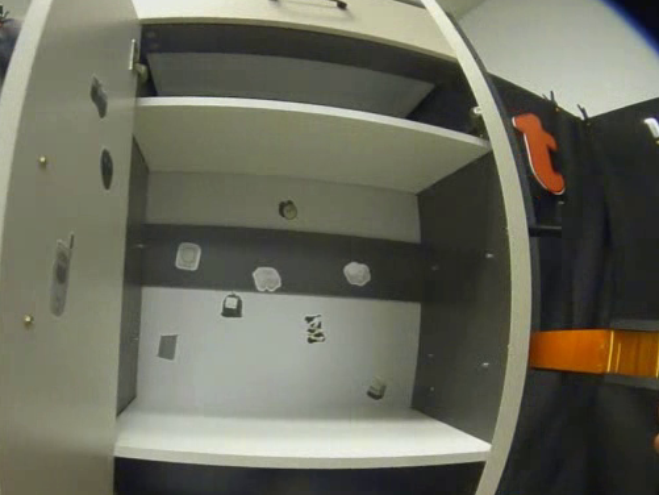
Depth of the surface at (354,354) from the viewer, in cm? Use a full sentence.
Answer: The distance from the camera to the surface at (354,354) comes out to 75.2 cm.
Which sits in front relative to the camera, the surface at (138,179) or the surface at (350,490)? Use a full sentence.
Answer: In the comparison between the surface at (138,179) and the surface at (350,490), the closer to the camera is the surface at (138,179).
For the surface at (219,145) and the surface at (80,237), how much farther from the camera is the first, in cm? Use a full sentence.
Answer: Along the optical axis, the surface at (219,145) lies beyond the surface at (80,237) by 36.0 cm.
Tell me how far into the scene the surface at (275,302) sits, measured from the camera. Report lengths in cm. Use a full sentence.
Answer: The depth of the surface at (275,302) is 71.8 cm.
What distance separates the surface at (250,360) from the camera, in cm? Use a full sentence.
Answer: From the look of it, the surface at (250,360) is 68.8 cm from the camera.
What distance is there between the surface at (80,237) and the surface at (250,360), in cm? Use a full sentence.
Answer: The direct distance between the surface at (80,237) and the surface at (250,360) works out to 49.1 cm.
